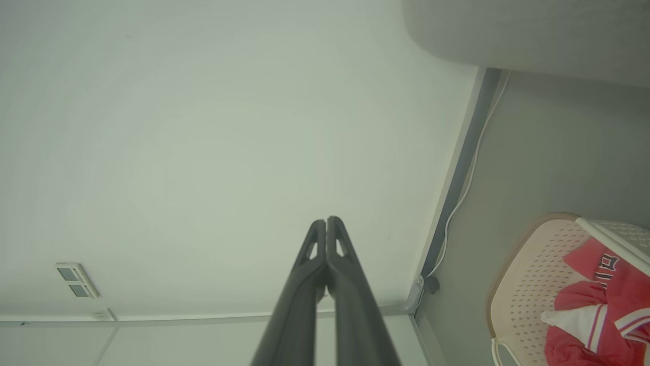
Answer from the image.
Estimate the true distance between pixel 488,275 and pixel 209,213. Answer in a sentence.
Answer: As the crow flies, pixel 488,275 to pixel 209,213 is 86 cm.
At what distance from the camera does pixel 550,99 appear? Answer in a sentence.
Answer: Judging by eye, pixel 550,99 is 52 cm from the camera.
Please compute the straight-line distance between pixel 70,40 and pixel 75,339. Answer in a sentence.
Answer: The segment joining pixel 70,40 and pixel 75,339 has a length of 108 cm.
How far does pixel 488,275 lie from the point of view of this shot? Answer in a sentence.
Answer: Pixel 488,275 sits 71 cm from the camera.
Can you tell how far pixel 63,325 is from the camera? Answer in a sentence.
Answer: The camera is separated from pixel 63,325 by 97 cm.
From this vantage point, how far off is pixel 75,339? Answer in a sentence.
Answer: Pixel 75,339 has a depth from the camera of 93 cm.
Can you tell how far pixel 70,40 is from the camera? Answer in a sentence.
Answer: Pixel 70,40 sits 52 cm from the camera.
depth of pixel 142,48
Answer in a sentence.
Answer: Seen from the camera, pixel 142,48 lies at a depth of 55 cm.
